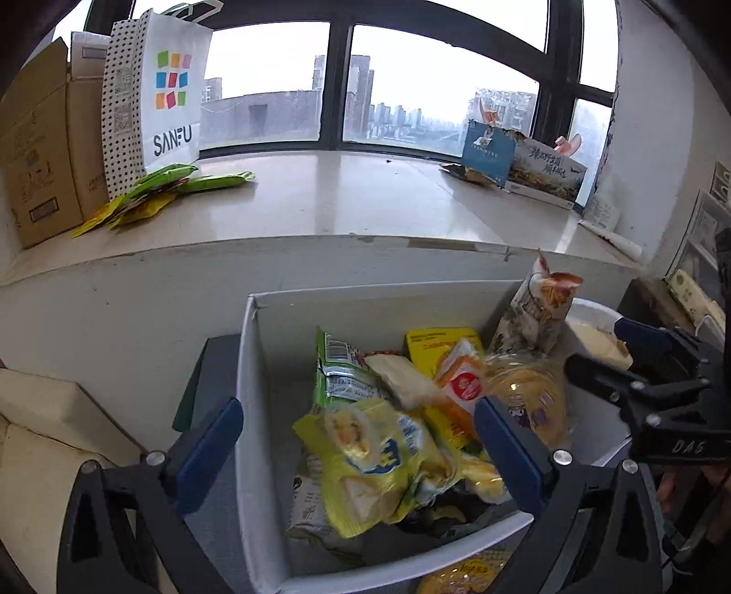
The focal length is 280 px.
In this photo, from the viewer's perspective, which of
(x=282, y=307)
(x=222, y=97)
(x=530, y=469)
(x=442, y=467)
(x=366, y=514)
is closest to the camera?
(x=530, y=469)

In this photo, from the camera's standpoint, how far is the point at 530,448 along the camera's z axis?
6.9cm

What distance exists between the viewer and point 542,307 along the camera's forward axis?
214mm

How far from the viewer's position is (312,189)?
0.383 meters

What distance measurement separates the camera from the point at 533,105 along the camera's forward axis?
62.5 centimetres

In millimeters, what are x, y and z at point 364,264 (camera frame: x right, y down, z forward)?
(5, -56, 300)

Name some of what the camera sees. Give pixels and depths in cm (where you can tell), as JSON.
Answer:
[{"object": "green foil packet", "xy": [338, 370], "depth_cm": 21.9}, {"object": "open white cardboard box", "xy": [249, 379]}, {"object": "orange-and-white wrapper", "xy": [462, 384], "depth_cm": 23.3}, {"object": "tall printed noodle bag", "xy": [537, 306], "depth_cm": 22.0}, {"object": "white SANFU paper bag", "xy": [172, 92]}, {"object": "flat yellow pouch", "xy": [434, 345], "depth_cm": 26.8}]

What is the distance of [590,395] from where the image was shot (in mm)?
189

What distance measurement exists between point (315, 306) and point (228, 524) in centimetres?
21.0

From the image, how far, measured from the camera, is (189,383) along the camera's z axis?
37.3 centimetres

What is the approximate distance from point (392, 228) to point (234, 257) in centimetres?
17.3

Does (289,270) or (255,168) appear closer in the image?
(289,270)

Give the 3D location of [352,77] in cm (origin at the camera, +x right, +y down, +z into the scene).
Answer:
(-2.3, -65.1, 55.8)

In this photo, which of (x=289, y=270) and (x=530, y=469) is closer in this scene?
(x=530, y=469)

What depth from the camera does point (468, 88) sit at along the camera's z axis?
0.600 metres

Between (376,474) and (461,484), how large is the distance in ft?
0.223

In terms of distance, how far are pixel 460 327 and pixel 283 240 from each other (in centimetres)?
20.6

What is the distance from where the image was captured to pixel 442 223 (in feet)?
1.099
